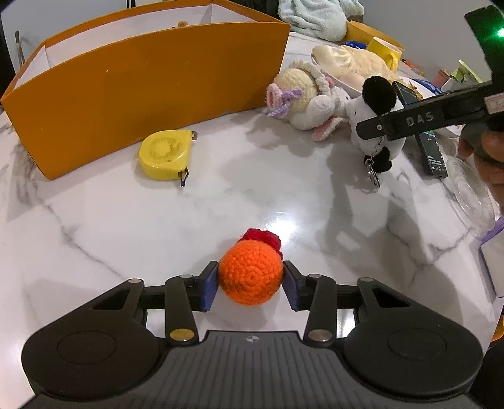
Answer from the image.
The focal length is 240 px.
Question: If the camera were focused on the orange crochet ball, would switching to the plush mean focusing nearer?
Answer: No

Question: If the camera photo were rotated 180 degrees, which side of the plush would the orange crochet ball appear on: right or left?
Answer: Right

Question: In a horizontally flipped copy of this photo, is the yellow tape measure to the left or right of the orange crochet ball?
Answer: Right

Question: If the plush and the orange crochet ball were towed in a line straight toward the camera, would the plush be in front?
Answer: No

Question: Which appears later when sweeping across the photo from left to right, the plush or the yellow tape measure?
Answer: The plush

